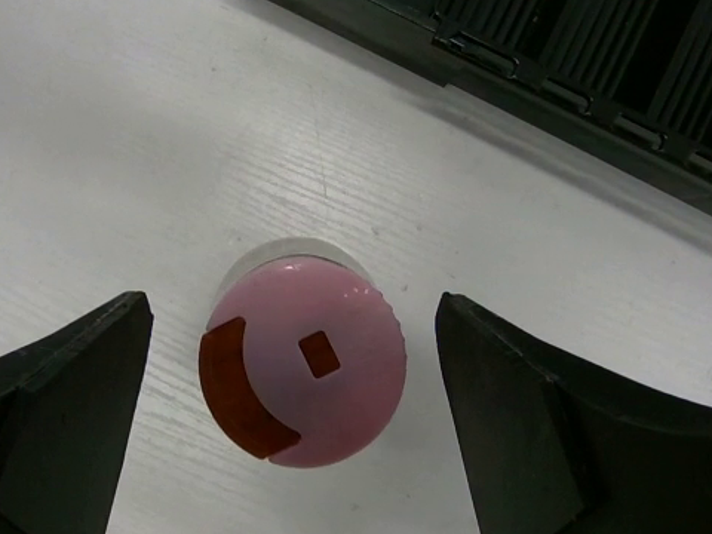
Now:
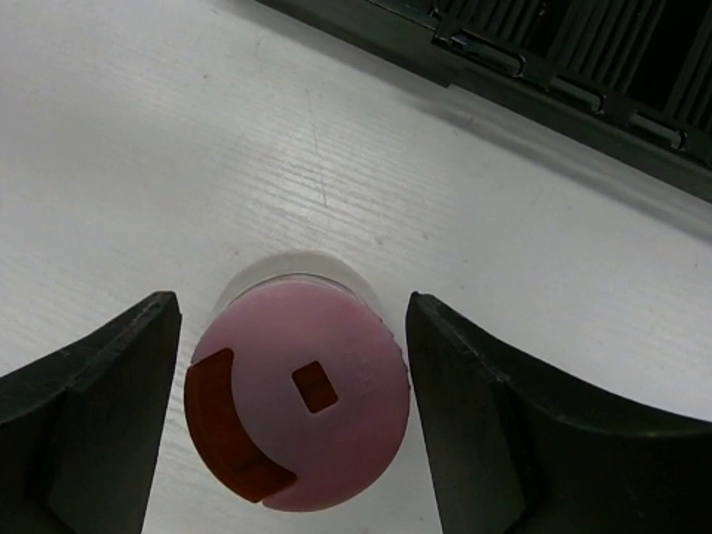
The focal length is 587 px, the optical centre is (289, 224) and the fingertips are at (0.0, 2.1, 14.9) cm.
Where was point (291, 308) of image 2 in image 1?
[299, 281]
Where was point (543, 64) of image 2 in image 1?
[535, 67]
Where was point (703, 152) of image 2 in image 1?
[681, 153]
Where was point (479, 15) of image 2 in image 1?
[477, 19]
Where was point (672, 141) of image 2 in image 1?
[653, 143]
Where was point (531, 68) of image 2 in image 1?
[524, 71]
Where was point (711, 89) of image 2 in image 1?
[692, 96]
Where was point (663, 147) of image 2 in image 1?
[645, 148]
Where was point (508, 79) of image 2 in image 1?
[502, 80]
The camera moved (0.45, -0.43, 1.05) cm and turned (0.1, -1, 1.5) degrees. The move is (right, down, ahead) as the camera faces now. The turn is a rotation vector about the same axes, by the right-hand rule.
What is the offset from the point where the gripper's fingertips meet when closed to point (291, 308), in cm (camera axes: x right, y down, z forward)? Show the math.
Same point in image 1: (299, 281)
Lens distortion: small
Without the rotation = (299, 281) rotated by (-0.1, 1, -1.5) degrees = (311, 282)
Disparity in y = 282 - 308 = -26 px
Pixels from centre = 282 - 224 = 58 px
Depth = (focal length × move down - pixels from centre × move ahead) / disparity = (587 × (-0.43) - 58 × 1.05) / (-26) = (-252.41 - 60.9) / (-26) = -313.31 / (-26) = 12.1 cm
Right of the camera = (x - centre x) × depth / focal length = (291 - 289) × 12.1 / 587 = 0.0 cm
Down from the camera = (y - centre y) × depth / focal length = (308 - 224) × 12.1 / 587 = 1.7 cm
From the fingertips = (right, down, depth) - fingertips = (0.0, 1.7, 12.1) - (0.0, 2.1, 14.9) = (0.0, -0.4, -2.8) cm
Between the fingers? no
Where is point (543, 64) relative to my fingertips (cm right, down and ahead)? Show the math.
Same point in image 1: (535, 67)
Lens distortion: small
Without the rotation = (535, 67) rotated by (-0.1, 1, -1.5) degrees = (543, 60)
Disparity in y = 60 - 64 = -4 px, too small to triangulate
Estimated depth ≈ 17.9 cm
Right of the camera = (x - centre x) × depth / focal length = (543 - 289) × 17.9 / 587 = 7.7 cm
Down from the camera = (y - centre y) × depth / focal length = (64 - 224) × 17.9 / 587 = -4.9 cm
From the fingertips = (right, down, depth) - fingertips = (7.7, -4.9, 17.9) - (0.0, 2.1, 14.9) = (7.7, -7.0, 3.0) cm
Between the fingers? no
